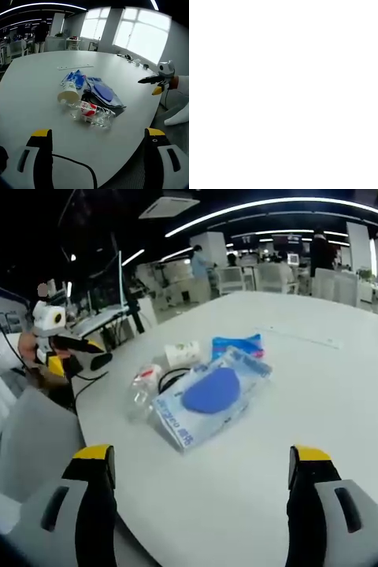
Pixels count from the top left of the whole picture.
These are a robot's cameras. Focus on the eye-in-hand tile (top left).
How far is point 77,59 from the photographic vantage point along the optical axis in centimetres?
71.5

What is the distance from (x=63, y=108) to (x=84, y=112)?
9.4 centimetres

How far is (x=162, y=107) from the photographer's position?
1.867m

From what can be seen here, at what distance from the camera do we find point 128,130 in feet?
0.860

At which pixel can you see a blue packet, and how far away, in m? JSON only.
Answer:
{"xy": [75, 78], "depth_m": 0.419}

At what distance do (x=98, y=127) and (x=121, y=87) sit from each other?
1.075 feet

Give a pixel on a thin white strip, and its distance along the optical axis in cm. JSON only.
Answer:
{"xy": [75, 67], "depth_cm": 57.3}

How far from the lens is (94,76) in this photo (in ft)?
1.715

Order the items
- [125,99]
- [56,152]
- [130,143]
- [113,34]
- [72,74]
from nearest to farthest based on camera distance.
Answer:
[56,152], [130,143], [125,99], [72,74], [113,34]

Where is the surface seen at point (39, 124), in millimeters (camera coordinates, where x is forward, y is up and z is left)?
(204, -91, 171)

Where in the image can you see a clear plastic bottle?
(92, 112)

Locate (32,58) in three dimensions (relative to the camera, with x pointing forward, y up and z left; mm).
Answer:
(589, 350, 621)

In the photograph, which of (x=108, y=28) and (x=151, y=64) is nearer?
(x=151, y=64)

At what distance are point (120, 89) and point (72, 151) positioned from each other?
402mm

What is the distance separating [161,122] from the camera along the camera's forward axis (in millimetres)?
281

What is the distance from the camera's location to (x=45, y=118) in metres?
0.227

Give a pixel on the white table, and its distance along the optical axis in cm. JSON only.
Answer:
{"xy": [28, 82], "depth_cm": 32.9}

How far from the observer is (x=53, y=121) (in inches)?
8.96

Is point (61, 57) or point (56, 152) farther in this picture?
point (61, 57)

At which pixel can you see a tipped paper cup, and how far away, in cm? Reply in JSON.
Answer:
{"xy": [68, 93], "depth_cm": 25.9}

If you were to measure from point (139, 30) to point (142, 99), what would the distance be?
2.610 m

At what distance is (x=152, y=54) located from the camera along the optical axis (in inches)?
67.68

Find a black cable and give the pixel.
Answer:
(84, 164)
